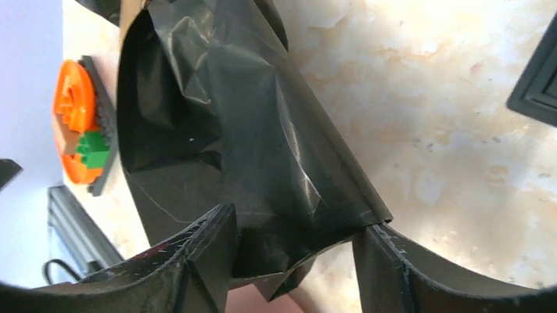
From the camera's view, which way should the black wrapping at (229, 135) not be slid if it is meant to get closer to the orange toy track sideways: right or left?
right
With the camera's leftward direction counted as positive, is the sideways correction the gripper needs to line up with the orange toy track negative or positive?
positive
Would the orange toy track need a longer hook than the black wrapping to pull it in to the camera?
yes
